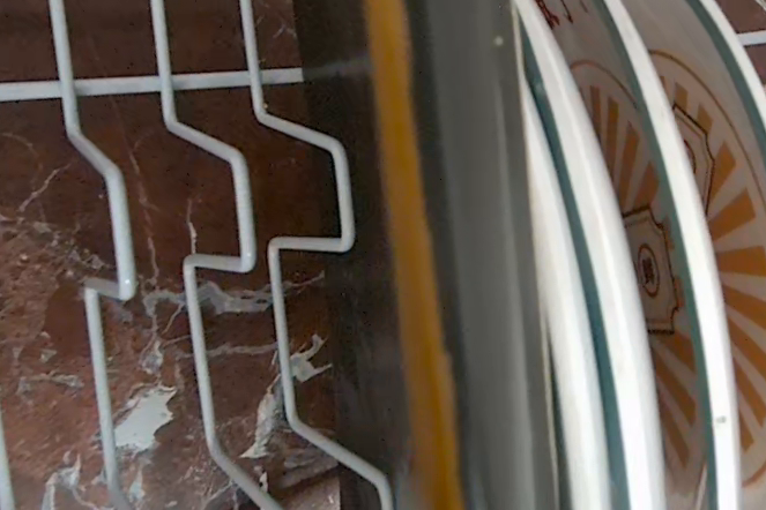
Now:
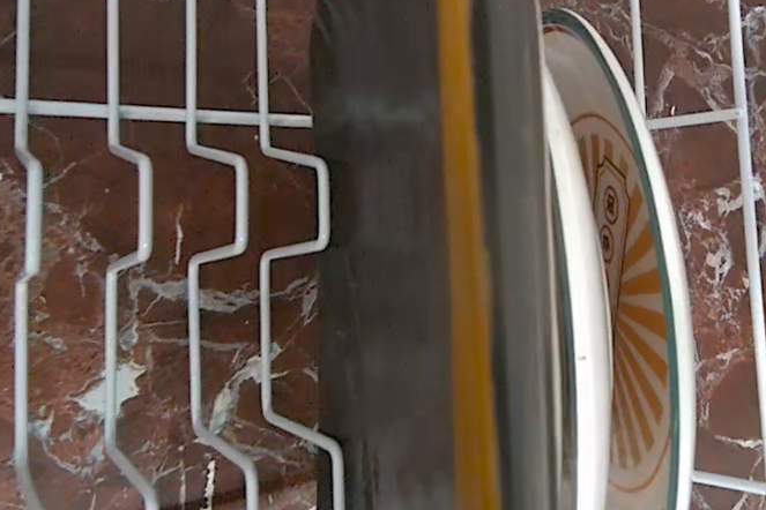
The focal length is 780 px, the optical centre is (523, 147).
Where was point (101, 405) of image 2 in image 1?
[133, 438]
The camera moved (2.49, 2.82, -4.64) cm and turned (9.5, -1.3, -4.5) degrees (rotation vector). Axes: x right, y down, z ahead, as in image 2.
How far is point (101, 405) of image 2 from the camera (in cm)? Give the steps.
In image 1: (133, 438)
Lens distortion: small, but non-square pixels can throw off triangulation
Estimated depth ≈ 27.1 cm
